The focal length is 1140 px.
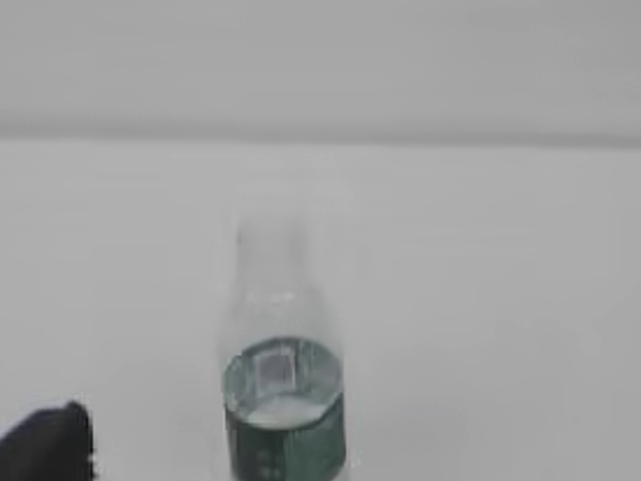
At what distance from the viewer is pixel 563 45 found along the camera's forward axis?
2.527 ft

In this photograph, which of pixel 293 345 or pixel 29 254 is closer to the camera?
pixel 293 345

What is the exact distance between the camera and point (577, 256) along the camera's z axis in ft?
2.383

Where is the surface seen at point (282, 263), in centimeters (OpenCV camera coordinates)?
(-1.7, 1.0, 50.2)

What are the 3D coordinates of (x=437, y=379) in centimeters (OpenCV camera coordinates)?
(6.7, 7.9, 64.6)

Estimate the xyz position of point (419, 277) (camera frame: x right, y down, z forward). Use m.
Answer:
(0.062, 0.023, 0.713)

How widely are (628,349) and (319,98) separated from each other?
28.9cm

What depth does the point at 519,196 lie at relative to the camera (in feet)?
2.545

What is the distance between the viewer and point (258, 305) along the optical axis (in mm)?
512

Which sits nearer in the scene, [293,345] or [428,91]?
[293,345]

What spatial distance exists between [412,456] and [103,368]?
0.183 metres

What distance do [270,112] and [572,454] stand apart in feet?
1.138

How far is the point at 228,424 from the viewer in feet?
1.796

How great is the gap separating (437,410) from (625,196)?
0.241 m

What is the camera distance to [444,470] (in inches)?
23.50

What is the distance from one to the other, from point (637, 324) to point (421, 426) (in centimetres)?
15.5

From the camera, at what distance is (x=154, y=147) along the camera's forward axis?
2.690 ft

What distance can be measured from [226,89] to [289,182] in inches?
3.33

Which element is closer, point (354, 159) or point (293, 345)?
point (293, 345)

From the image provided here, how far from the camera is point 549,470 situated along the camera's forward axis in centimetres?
59.5

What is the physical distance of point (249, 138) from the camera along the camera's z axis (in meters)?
0.840
